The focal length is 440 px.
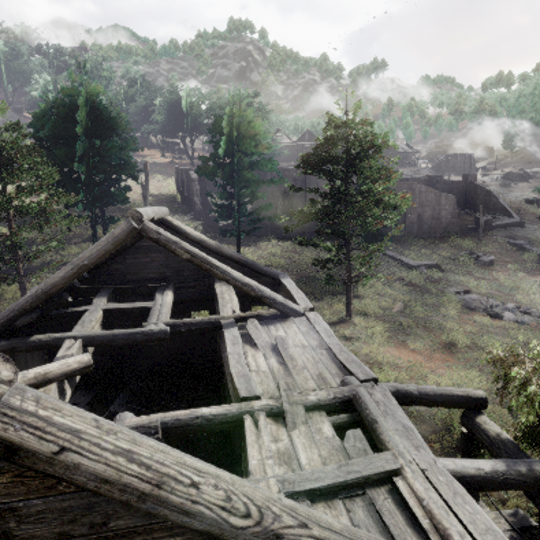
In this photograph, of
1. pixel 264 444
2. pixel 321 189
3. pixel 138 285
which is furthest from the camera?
pixel 321 189

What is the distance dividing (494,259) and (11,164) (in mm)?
36616

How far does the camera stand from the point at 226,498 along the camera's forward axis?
320 cm

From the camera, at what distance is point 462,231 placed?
1824 inches

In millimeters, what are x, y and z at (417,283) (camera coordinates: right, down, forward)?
(10441, 926, 30355)

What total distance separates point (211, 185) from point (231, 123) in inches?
1171

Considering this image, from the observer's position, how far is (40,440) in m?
2.78

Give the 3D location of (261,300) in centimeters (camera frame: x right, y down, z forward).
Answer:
(-21, 85, 1259)

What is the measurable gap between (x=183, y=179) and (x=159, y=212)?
37449 millimetres

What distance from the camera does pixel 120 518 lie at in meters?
3.05

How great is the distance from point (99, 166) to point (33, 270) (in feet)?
25.6

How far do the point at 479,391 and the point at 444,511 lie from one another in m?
4.20

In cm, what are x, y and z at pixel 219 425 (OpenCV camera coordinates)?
(-90, 281, 802)

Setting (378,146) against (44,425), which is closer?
(44,425)

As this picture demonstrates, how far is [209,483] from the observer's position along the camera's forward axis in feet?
10.5

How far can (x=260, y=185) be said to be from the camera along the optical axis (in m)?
28.3

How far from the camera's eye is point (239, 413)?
810 centimetres

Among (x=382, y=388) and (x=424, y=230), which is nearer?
(x=382, y=388)

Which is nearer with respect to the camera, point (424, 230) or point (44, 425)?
point (44, 425)

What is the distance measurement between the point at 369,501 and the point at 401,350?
48.8ft

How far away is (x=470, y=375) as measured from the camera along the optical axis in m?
17.9

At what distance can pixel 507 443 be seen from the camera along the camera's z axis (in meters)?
8.12

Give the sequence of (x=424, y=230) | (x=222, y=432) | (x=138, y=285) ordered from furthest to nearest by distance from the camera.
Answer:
1. (x=424, y=230)
2. (x=138, y=285)
3. (x=222, y=432)
